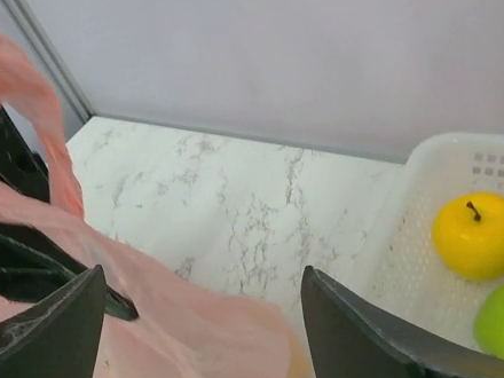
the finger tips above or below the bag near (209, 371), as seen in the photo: Above.
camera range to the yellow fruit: 38.4 cm.
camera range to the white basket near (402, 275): 39.7 cm.
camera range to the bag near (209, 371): 23.0 cm.
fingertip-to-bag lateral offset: 0.2 cm right.
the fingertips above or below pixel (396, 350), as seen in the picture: Above.
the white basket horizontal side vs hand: Right.
